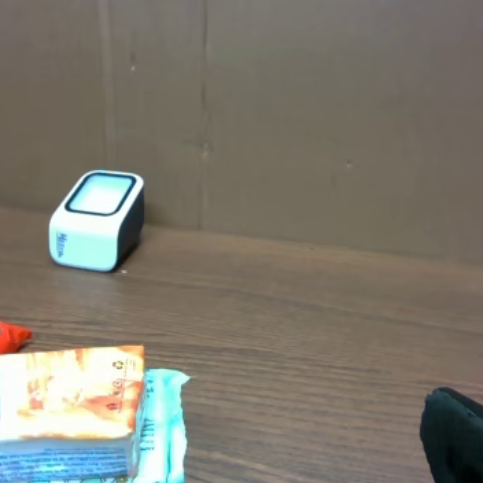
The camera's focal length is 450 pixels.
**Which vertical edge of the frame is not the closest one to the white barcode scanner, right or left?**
right

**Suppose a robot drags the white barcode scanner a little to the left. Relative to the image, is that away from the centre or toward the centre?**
away from the centre

